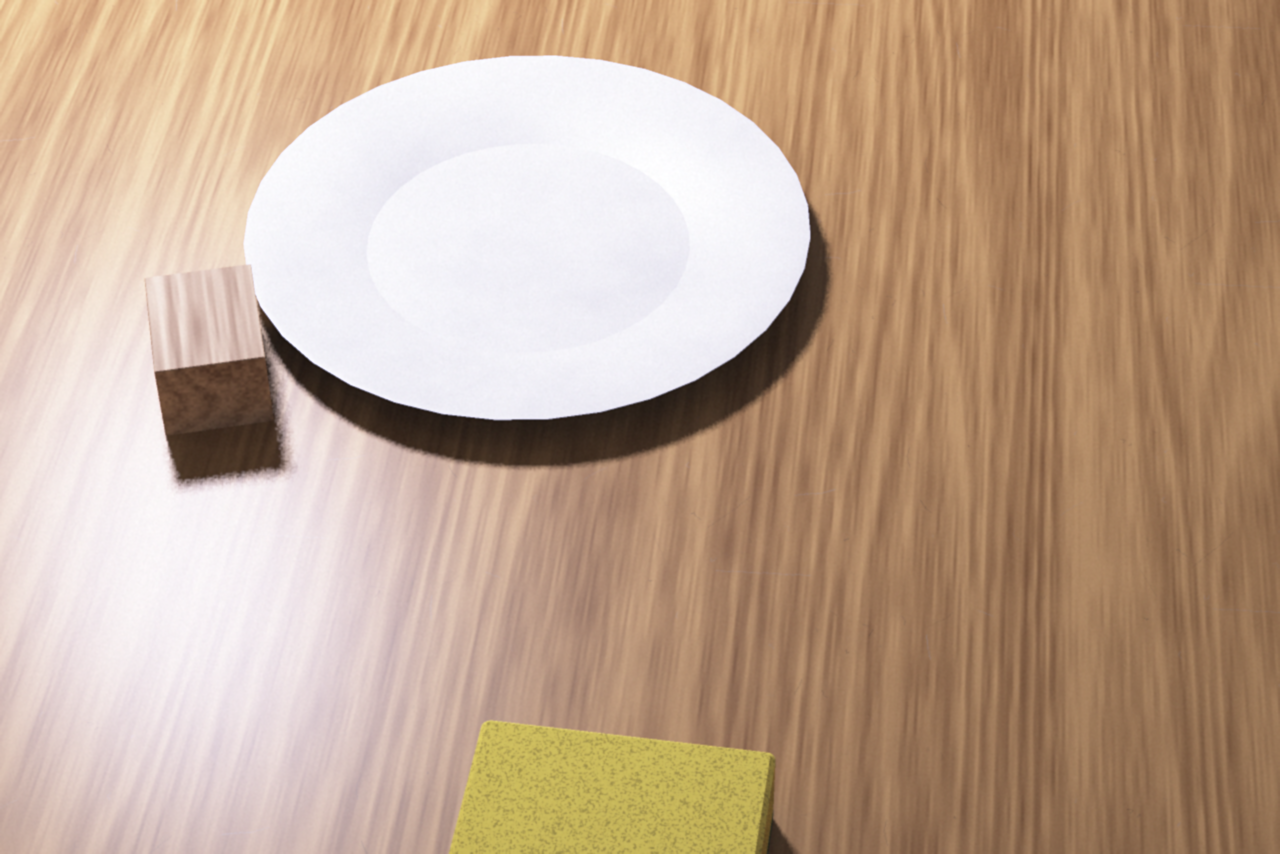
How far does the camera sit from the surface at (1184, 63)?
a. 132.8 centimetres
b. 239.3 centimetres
a
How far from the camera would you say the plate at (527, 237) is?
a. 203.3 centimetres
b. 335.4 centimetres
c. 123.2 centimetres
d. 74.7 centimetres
c
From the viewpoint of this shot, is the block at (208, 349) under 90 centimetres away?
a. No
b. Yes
a
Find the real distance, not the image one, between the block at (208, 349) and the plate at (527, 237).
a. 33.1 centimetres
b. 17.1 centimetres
b
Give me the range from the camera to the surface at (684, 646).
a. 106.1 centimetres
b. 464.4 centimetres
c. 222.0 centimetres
a
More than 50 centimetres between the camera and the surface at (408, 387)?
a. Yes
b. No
a
